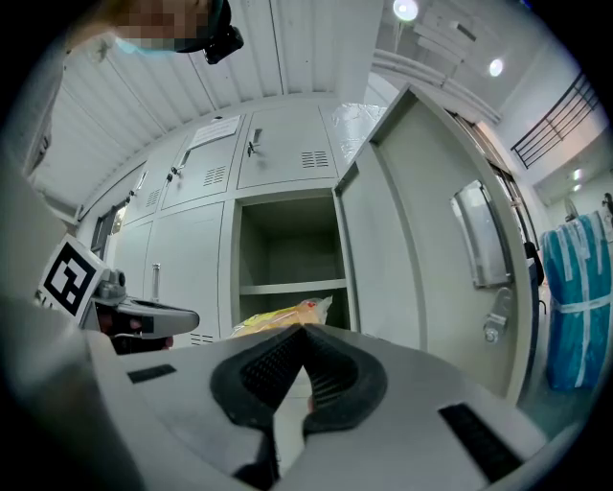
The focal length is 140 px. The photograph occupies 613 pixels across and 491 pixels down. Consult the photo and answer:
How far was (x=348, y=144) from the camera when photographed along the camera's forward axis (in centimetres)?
38.7

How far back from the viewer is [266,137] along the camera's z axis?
0.38m

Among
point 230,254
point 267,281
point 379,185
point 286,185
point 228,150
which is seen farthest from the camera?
point 267,281

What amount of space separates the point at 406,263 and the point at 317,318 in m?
0.12

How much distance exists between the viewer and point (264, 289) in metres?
0.32

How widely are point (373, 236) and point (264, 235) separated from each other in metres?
0.51

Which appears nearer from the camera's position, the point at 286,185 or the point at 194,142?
the point at 286,185

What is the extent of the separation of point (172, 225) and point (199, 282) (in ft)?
0.64

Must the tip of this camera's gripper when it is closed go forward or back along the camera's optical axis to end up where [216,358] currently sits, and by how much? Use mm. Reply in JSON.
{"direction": "back", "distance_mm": 59}

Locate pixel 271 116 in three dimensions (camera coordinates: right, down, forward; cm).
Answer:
(-12.6, -48.2, 41.2)

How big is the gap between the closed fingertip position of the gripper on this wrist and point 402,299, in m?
0.13

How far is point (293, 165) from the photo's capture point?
13.49 inches

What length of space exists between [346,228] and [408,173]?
164 mm

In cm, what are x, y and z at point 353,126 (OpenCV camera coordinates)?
(17.5, -44.9, 42.2)

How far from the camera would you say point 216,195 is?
1.083ft

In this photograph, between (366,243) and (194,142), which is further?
(194,142)

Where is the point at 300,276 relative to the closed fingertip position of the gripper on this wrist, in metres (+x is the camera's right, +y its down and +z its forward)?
(-0.020, 0.077, 0.554)

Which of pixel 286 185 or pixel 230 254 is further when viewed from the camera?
pixel 286 185

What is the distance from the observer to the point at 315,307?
0.13 meters

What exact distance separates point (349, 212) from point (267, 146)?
316 mm

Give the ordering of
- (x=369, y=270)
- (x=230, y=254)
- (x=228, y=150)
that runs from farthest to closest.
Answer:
(x=228, y=150)
(x=230, y=254)
(x=369, y=270)

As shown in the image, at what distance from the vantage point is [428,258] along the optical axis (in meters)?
0.13

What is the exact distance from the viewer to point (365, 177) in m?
0.21

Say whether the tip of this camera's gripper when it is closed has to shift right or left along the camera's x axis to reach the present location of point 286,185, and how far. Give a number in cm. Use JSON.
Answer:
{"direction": "left", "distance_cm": 3.9}

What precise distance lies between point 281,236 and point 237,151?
38.9 centimetres

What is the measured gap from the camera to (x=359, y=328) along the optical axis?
0.797 ft

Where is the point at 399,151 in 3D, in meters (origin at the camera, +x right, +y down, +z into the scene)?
(0.122, -0.127, 0.148)
